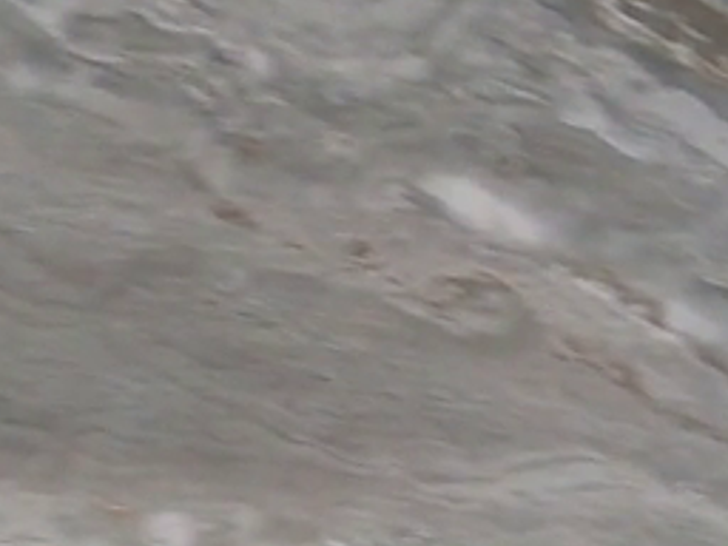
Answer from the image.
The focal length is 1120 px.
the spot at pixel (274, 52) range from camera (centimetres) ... 30.4
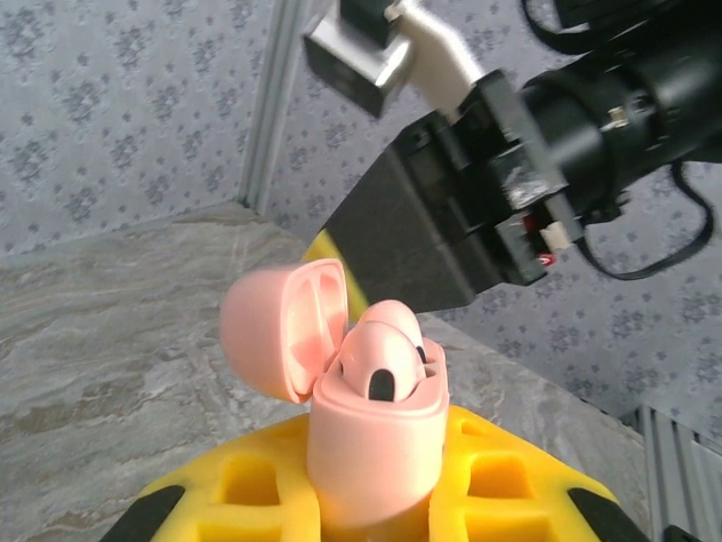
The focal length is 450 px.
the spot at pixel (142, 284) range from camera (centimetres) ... 52.1
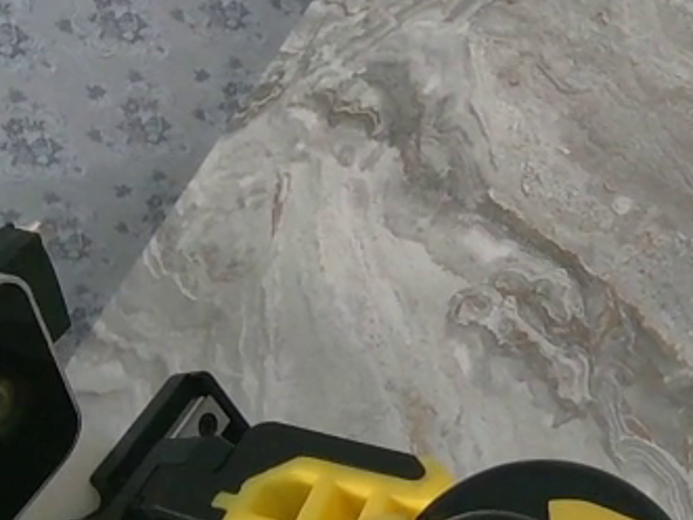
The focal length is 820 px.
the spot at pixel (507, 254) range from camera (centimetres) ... 43.5
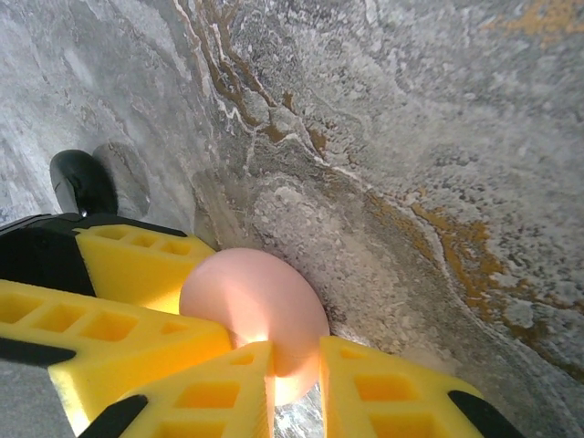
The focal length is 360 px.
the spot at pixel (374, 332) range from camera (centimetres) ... 9.2
